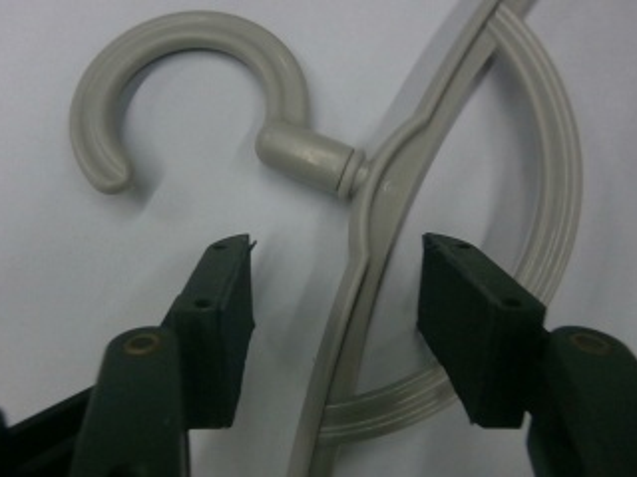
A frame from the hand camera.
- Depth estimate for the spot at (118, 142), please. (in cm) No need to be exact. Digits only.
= 12
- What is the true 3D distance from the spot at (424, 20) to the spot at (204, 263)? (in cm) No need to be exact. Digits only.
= 10
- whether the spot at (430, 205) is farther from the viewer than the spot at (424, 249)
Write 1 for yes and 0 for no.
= 1
